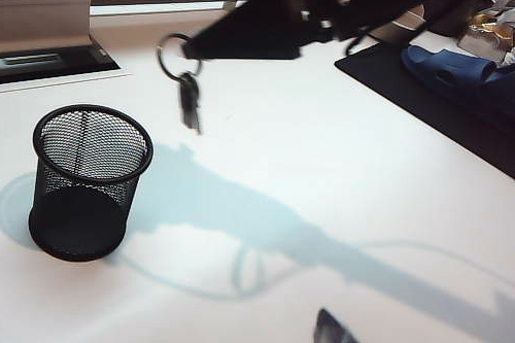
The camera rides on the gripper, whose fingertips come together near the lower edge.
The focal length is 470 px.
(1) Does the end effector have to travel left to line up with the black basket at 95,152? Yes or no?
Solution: Yes
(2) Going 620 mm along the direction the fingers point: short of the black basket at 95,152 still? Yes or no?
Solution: No
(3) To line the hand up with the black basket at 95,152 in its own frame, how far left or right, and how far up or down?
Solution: Left 80 mm; down 129 mm
